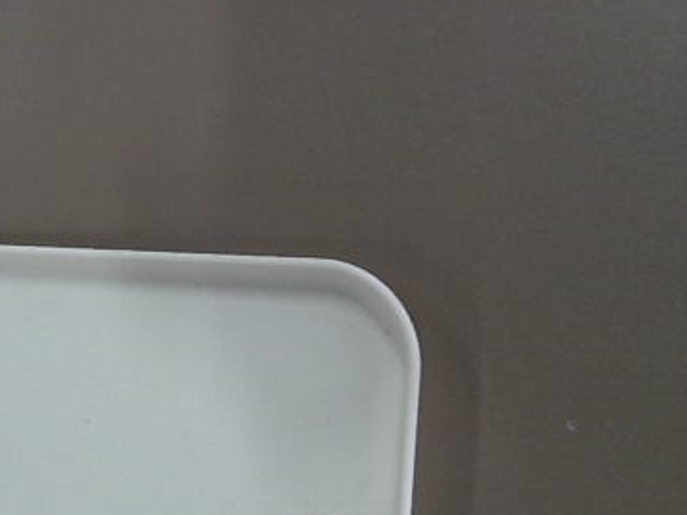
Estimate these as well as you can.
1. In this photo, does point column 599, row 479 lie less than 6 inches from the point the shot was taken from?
Nope.
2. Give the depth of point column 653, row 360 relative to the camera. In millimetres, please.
The depth is 279 millimetres.
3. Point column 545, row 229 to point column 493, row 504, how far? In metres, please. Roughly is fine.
0.09 metres
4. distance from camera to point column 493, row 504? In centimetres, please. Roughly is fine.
Estimated at 28 centimetres.
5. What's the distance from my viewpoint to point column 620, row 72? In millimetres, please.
It's about 292 millimetres away.
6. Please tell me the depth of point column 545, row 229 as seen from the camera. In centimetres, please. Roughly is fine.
29 centimetres.
